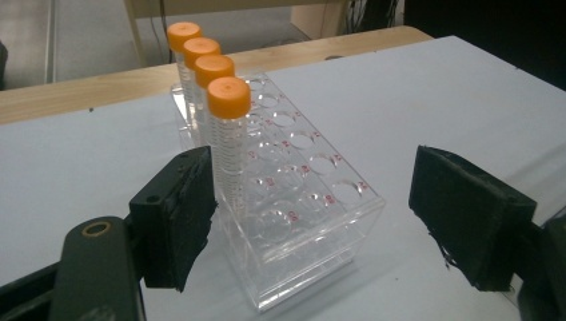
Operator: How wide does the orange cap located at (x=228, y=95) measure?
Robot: 0.020 m
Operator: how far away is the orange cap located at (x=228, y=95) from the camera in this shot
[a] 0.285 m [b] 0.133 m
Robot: b
